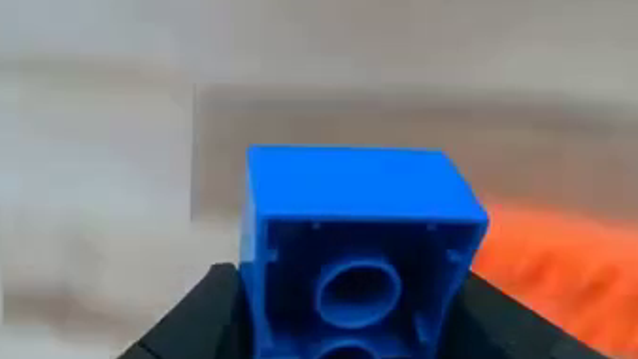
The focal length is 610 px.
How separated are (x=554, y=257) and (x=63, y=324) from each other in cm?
15.3

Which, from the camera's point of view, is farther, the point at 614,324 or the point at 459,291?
the point at 614,324

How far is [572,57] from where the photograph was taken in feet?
0.545

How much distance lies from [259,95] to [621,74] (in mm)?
97

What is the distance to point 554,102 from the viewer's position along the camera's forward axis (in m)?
0.170

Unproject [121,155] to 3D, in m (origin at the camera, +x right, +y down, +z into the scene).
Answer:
(-0.060, -0.007, 0.182)

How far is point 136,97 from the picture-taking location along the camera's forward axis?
0.177m

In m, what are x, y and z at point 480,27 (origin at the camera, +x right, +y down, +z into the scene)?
(0.042, -0.040, 0.166)

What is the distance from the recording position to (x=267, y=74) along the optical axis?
17.3 centimetres

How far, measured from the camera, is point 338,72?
17.1cm

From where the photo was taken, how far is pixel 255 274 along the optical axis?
8.4cm

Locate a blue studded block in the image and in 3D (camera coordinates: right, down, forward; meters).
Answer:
[353,295], at (0.005, 0.017, 0.090)

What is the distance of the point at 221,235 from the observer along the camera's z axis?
0.610ft

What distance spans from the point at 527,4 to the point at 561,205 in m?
0.056

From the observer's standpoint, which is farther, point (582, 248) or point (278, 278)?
point (582, 248)

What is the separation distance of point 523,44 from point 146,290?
13.3 cm

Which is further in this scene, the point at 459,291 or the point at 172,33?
the point at 172,33

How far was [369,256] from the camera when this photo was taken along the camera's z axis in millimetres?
86
